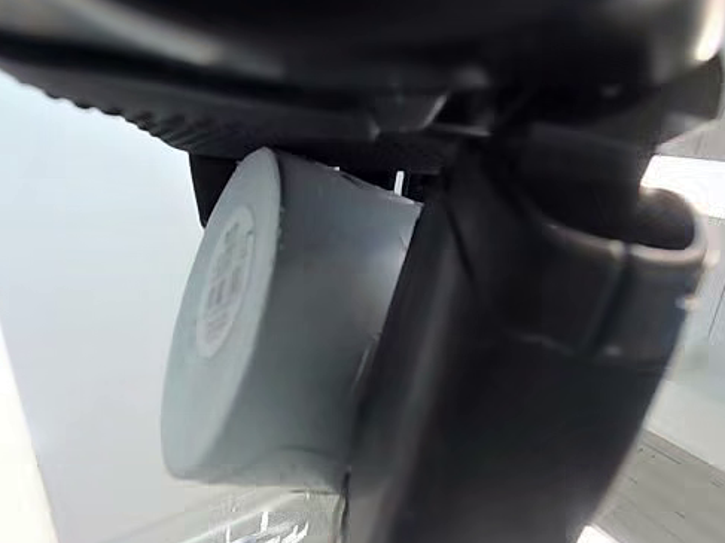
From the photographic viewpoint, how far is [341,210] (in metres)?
0.081

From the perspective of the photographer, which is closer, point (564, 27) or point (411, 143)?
point (564, 27)

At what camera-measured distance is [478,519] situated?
0.061 meters

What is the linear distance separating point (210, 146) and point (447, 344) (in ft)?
0.213

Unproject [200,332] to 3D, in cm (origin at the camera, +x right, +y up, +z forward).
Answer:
(-3.1, -1.2, 8.8)

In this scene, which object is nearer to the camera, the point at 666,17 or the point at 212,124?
the point at 666,17

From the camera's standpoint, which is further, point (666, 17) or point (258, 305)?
point (258, 305)

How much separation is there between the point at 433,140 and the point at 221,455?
58 mm

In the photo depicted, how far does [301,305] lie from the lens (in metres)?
0.074

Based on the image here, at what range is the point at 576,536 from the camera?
0.063 metres

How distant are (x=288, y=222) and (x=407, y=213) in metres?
0.025

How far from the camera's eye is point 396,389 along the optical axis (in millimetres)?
62

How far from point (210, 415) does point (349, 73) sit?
5.6 cm

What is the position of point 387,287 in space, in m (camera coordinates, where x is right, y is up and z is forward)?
(0.005, -0.003, 0.081)

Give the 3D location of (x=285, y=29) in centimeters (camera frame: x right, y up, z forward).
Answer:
(-0.8, 2.4, 4.5)

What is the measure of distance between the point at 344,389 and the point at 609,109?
5.6cm

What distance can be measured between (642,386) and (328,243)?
0.050m

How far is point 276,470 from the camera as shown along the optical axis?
7.6 centimetres

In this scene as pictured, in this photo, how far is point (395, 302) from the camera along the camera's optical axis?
6.8cm

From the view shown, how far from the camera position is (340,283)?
0.254ft

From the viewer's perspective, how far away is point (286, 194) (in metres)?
0.078
